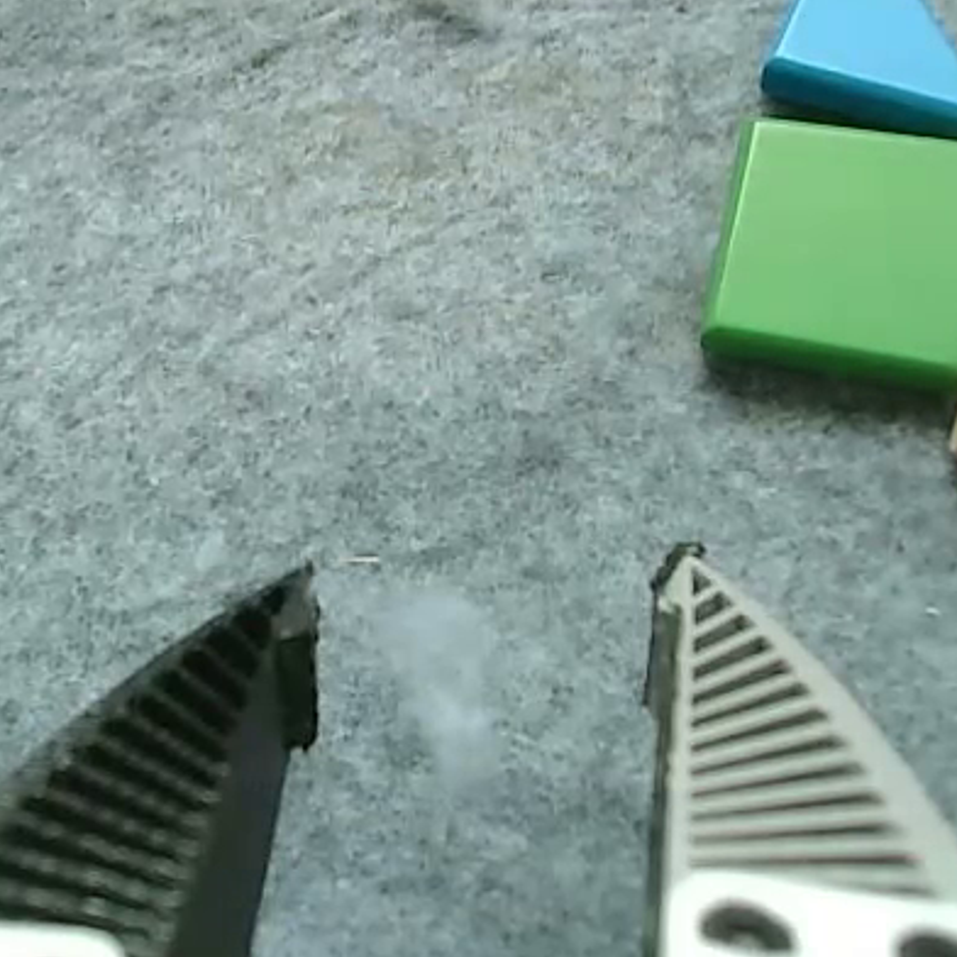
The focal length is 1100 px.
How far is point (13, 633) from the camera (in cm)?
17.4
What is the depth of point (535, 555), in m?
0.16
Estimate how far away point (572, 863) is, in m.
0.15
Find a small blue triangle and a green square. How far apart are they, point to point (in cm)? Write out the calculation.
Small blue triangle: pixel (863, 54), depth ≈ 16.2 cm
Green square: pixel (853, 255), depth ≈ 15.4 cm
Offset in the image plane ≈ 3.1 cm
Depth offset = 16.2 − 15.4 = 0.8 cm
Total distance = √(offset in the image plane² + depth offset²) = √(3.1² + 0.8²) = 3.2 cm
